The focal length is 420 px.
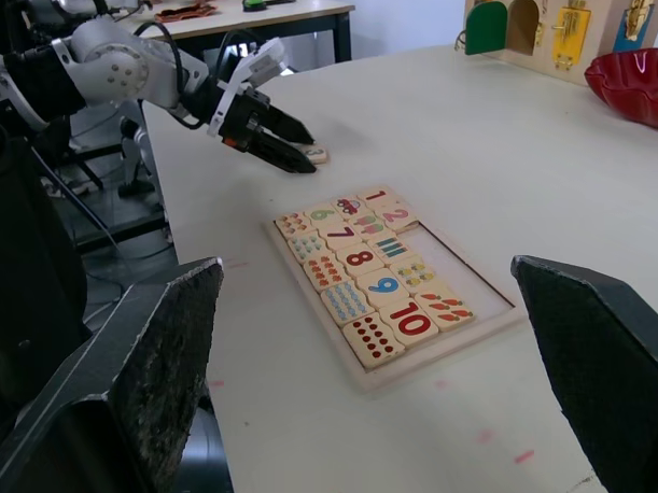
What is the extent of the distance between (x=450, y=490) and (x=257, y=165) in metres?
0.382

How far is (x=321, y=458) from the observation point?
0.707 feet

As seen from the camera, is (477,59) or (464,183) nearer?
(464,183)

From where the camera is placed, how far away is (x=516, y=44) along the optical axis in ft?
2.260

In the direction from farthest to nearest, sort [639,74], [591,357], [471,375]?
[639,74], [471,375], [591,357]

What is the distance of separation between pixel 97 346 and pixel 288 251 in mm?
291

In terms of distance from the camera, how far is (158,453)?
6.7 centimetres

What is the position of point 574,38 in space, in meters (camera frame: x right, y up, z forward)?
(0.345, 0.293, 0.583)

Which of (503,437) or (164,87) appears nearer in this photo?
(503,437)

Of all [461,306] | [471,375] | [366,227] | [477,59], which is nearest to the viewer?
[471,375]

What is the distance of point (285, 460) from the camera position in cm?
21.6

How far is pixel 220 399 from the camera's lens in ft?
0.814

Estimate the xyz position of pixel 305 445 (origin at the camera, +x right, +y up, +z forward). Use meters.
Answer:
(-0.013, -0.105, 0.221)

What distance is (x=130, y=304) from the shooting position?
0.069 metres

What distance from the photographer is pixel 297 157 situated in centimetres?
45.3

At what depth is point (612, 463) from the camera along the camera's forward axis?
0.228ft

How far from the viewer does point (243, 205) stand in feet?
1.380

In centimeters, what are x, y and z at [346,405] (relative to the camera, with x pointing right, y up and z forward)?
(1.0, -9.0, 23.8)

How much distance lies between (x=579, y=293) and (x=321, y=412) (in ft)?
0.618

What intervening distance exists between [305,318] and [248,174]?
23.0 centimetres

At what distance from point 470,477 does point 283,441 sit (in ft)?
0.312

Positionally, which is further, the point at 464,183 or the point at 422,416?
the point at 464,183
